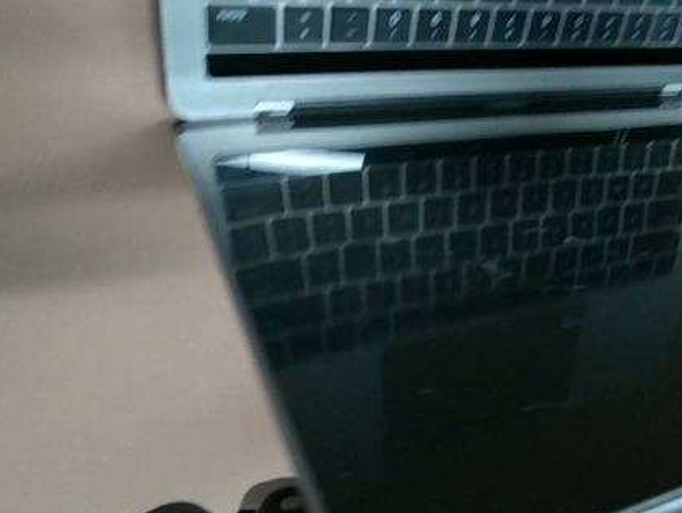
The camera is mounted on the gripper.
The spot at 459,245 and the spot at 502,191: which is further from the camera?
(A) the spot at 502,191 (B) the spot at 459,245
(A)
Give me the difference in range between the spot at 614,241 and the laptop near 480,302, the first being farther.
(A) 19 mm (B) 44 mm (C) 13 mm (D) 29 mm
(D)
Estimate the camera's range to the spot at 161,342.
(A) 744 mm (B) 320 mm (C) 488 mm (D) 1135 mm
(B)
